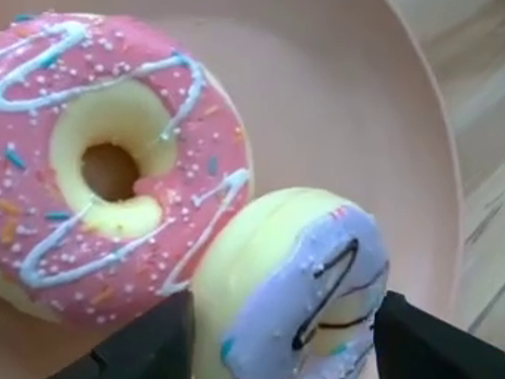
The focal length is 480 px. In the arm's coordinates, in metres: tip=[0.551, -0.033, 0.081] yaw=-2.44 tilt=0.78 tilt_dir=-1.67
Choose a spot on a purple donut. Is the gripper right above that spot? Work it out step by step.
Purple donut: at (295, 342)
Spot straight below the gripper: (292, 319)
Error right in the picture ≈ 0.002 m
Error up in the picture ≈ -0.006 m
Picture right, in the arm's axes = (cos(yaw), sin(yaw)) = (cos(-2.44), sin(-2.44)) = (-0.764, -0.645)
Picture up, in the arm's axes = (-sin(yaw), cos(yaw)) = (0.645, -0.764)
Move = error right × picture right + error up × picture up = 0.002 × (-0.764, -0.645) + (-0.006) × (0.645, -0.764) = (-0.005, 0.003) m
New position = tip + move = (0.551, -0.033) + (-0.005, 0.003) = (0.546, -0.030) m
Distance to move = √((-0.005)² + 0.003²) = 0.006 m
Lined up (within 0.02 m)? 0.006 < 0.02, so yes
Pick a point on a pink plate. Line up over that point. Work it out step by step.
Pink plate: at (407, 142)
Spot straight below the gripper: (292, 319)
Error right in the picture ≈ 0.092 m
Error up in the picture ≈ 0.072 m
Picture right, in the arm's axes = (cos(yaw), sin(yaw)) = (cos(-2.44), sin(-2.44)) = (-0.764, -0.645)
Picture up, in the arm's axes = (-sin(yaw), cos(yaw)) = (0.645, -0.764)
Move = error right × picture right + error up × picture up = 0.092 × (-0.764, -0.645) + 0.072 × (0.645, -0.764) = (-0.024, -0.114) m
New position = tip + move = (0.551, -0.033) + (-0.024, -0.114) = (0.527, -0.147) m
Distance to move = √((-0.024)² + (-0.114)²) = 0.116 m
Already lined up (within 0.02 m)? 0.116 ≥ 0.02, so no
